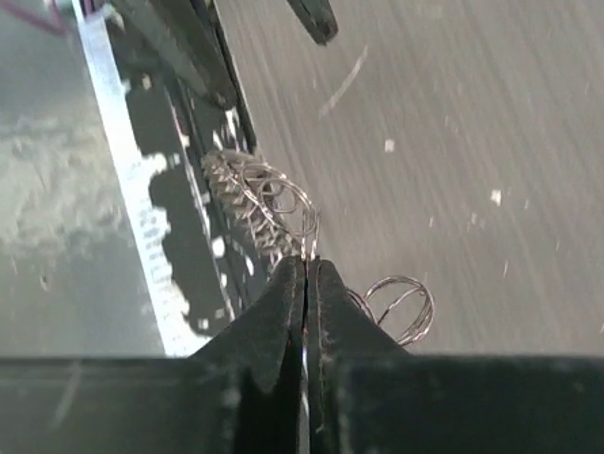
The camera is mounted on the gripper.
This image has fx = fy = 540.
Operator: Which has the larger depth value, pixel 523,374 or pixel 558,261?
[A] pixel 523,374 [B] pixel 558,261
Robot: B
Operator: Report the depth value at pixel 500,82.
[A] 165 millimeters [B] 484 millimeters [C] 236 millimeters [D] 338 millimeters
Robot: B
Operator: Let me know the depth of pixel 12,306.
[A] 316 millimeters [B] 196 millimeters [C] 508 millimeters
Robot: C
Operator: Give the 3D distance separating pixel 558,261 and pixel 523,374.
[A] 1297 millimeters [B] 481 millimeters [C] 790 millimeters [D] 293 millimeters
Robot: B
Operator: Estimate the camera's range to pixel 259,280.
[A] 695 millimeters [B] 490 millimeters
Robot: B
